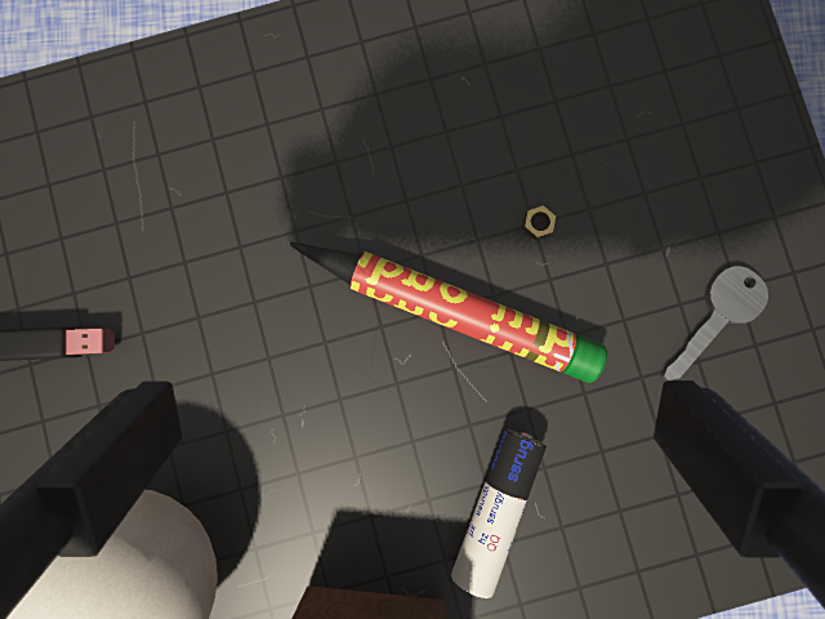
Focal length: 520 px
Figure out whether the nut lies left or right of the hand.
right

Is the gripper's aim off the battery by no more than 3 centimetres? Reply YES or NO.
NO

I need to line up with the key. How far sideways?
right 10.3 centimetres

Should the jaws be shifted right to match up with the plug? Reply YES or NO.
NO

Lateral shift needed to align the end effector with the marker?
right 1.5 centimetres

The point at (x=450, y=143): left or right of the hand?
right

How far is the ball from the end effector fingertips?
roughly 8.8 centimetres

